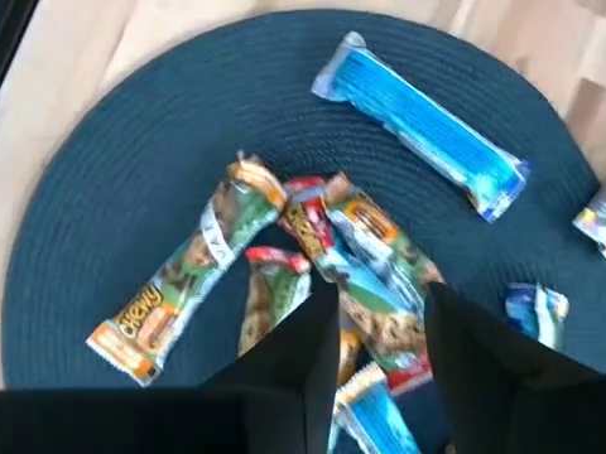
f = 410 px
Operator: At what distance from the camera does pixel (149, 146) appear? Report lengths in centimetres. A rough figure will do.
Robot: 25 cm or so.
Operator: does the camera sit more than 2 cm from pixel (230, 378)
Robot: Yes.
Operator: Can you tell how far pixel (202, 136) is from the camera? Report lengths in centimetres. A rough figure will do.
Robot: Approximately 25 cm.
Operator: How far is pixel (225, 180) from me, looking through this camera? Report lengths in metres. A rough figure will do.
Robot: Close to 0.24 m.
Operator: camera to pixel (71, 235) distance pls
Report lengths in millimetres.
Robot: Pixel (71, 235) sits about 251 mm away.
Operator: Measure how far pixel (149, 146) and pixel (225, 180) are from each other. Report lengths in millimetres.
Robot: About 52 mm.
